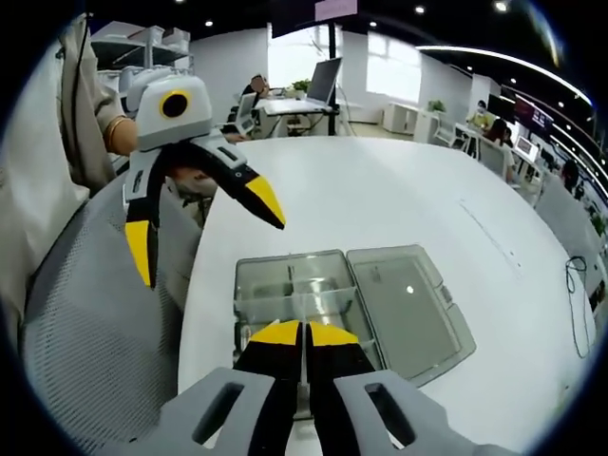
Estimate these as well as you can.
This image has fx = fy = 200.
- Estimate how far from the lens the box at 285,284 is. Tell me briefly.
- Its depth is about 236 mm.
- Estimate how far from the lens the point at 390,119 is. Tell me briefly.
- Its depth is about 3774 mm.
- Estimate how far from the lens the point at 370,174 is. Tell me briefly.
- Its depth is about 474 mm.
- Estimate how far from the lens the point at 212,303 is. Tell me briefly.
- Its depth is about 214 mm.
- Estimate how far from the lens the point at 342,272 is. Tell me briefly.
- Its depth is about 217 mm.
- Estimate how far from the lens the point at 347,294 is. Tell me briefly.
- Its depth is about 179 mm.
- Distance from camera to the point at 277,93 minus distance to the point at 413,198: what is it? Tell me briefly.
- Around 2529 mm, I think.
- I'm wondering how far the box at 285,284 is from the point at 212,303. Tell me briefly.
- approx 94 mm
